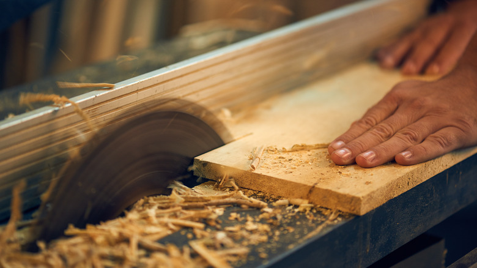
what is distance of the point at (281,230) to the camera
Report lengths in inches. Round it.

That's 22 in.

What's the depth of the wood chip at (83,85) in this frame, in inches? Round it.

25 in.

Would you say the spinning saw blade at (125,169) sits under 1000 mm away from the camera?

Yes

